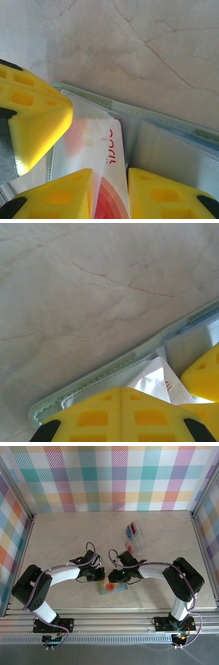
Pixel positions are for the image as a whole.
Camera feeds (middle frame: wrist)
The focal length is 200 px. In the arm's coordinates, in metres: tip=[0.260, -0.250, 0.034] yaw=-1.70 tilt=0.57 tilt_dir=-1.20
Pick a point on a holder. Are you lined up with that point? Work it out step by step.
Holder: pixel (112, 370)
Spot straight below the gripper: (107, 385)
Offset right in the picture ≈ 0.003 m
Offset up in the picture ≈ 0.007 m
Picture right, in the arm's axes = (cos(yaw), sin(yaw)) = (cos(-1.70), sin(-1.70)) = (-0.129, -0.992)
Picture up, in the arm's axes = (-sin(yaw), cos(yaw)) = (0.992, -0.129)
Move = offset right × picture right + offset up × picture up = 0.003 × (-0.129, -0.992) + 0.007 × (0.992, -0.129) = (0.007, -0.004) m
Goal = tip + move = (0.260, -0.250) + (0.007, -0.004) = (0.267, -0.254) m
Length of the move = √(0.007² + (-0.004)²) = 0.008 m
Lined up (within 0.02 m)? 0.008 < 0.02, so yes
